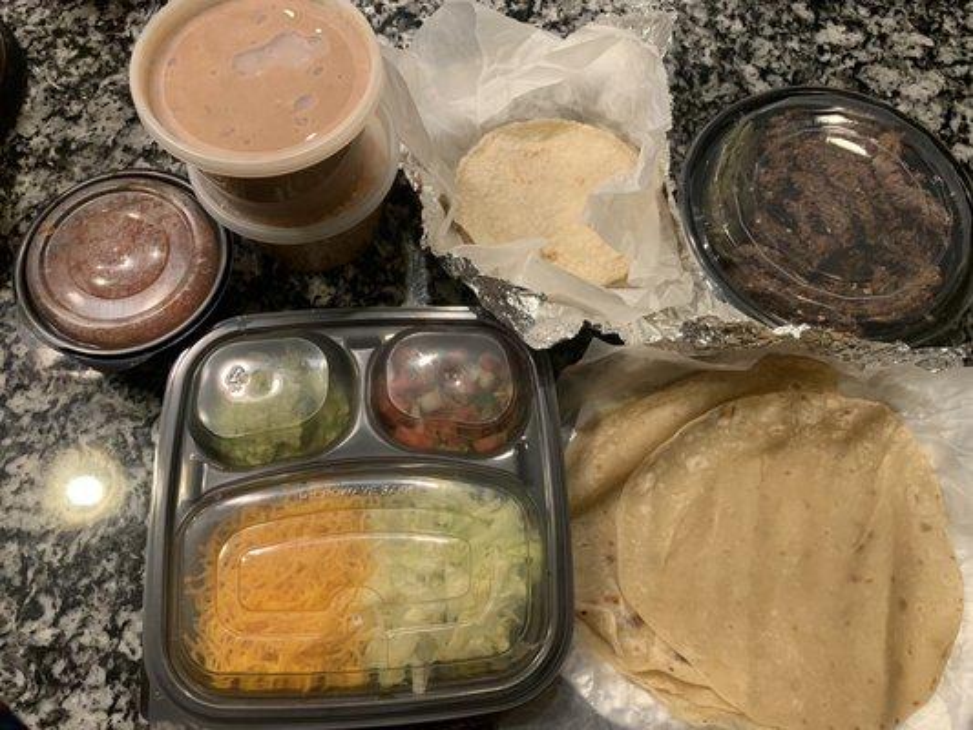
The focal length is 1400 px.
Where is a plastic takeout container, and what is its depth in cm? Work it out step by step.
Position in the image: (121, 269)
Endpoints: (24, 316), (216, 223)
Apparent size = sqrt((216 - 24)**2 + (316 - 223)**2) = 213 px
Real size ~ 11.8 cm
Depth = focal length * real size / apparent size = 1400 * 11.8 / 213 = 77.6 cm
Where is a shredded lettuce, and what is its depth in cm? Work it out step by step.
Position in the image: (449, 581)
Endpoints: (413, 690), (481, 488)
Apparent size = sqrt((481 - 413)**2 + (690 - 488)**2) = 213 px
Real size ~ 11.0 cm
Depth = focal length * real size / apparent size = 1400 * 11.0 / 213 = 72.3 cm
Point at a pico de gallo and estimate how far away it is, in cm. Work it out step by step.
Position in the image: (449, 395)
Endpoints: (380, 380), (521, 409)
Apparent size = sqrt((521 - 380)**2 + (409 - 380)**2) = 144 px
Real size ~ 7.7 cm
Depth = focal length * real size / apparent size = 1400 * 7.7 / 144 = 74.9 cm
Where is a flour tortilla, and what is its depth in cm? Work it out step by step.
Position in the image: (667, 418)
Endpoints: (568, 469), (815, 360)
Apparent size = sqrt((815 - 568)**2 + (469 - 360)**2) = 270 px
Real size ~ 15.1 cm
Depth = focal length * real size / apparent size = 1400 * 15.1 / 270 = 78.3 cm
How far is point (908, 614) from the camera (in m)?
0.758
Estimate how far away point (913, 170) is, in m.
0.834
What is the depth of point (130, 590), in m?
0.767
